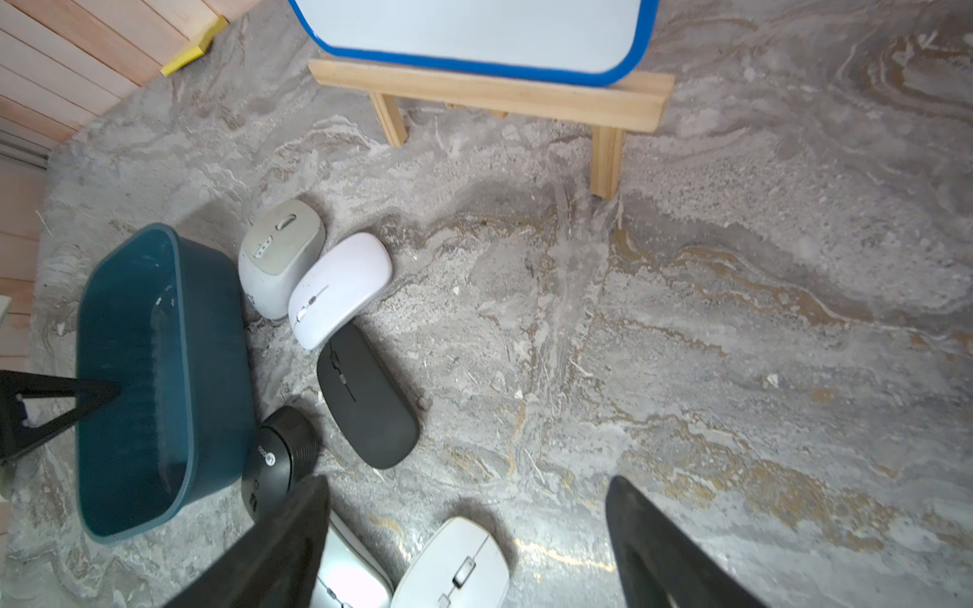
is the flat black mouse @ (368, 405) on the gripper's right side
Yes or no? No.
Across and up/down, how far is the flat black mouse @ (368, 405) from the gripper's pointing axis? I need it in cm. 7.8 cm left, then 9.6 cm down.
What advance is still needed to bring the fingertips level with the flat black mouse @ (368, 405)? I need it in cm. Around 13.7 cm.
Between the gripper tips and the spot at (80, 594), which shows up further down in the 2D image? The spot at (80, 594).
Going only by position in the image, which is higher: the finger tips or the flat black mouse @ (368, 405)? The flat black mouse @ (368, 405).
